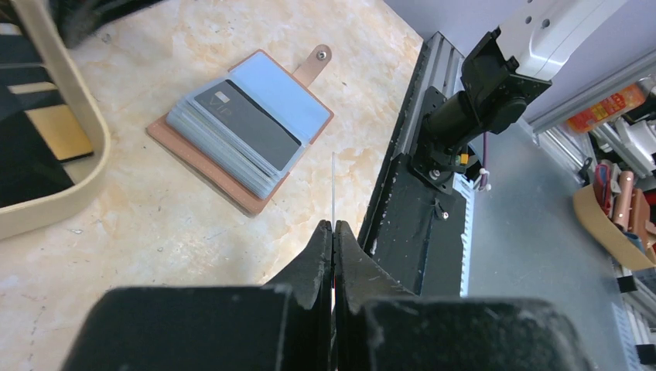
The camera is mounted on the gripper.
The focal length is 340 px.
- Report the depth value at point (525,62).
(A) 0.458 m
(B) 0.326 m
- B
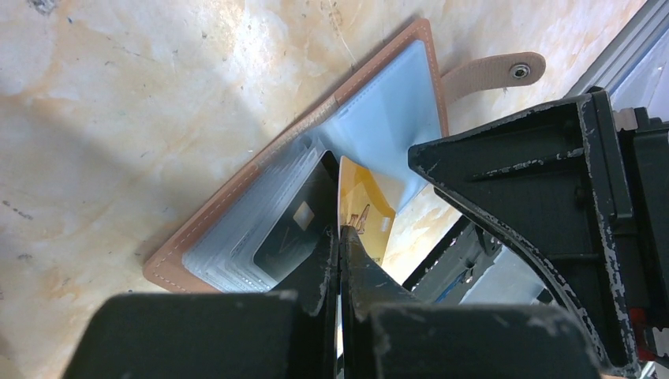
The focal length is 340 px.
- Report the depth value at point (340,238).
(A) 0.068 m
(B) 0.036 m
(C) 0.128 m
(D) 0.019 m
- C
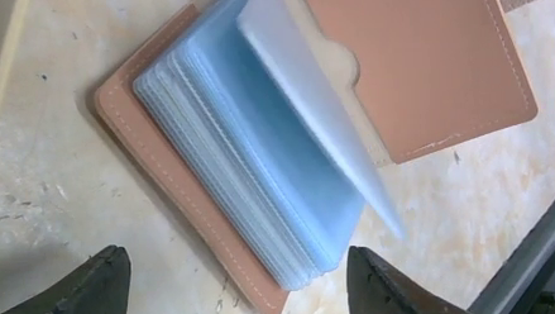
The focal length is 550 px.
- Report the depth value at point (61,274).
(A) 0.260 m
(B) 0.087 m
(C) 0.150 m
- C
